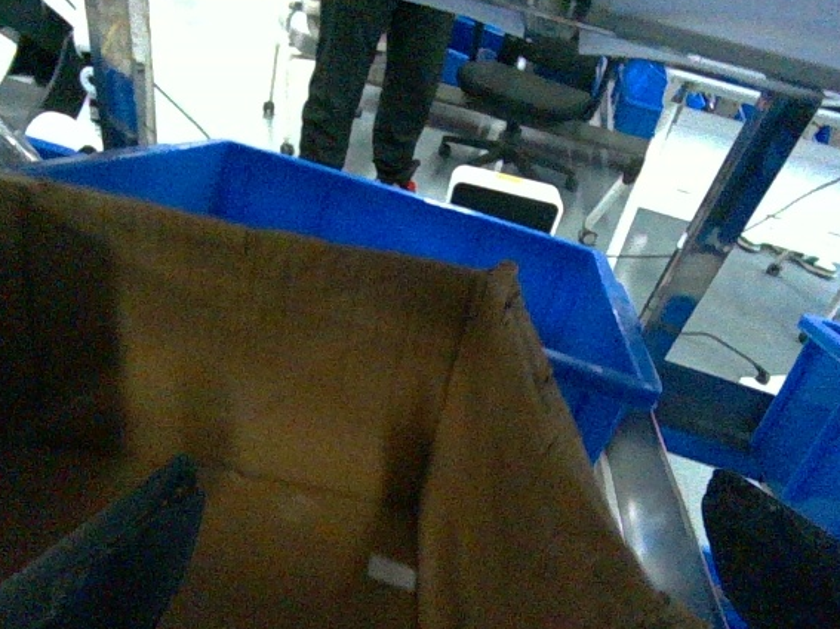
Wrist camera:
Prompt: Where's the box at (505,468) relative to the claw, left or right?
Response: Right, that's it.

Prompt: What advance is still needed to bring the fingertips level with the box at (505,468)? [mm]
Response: Around 107 millimeters to go.

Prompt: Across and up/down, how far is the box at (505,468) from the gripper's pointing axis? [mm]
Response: The gripper should go 33 millimeters to the right and 94 millimeters down.

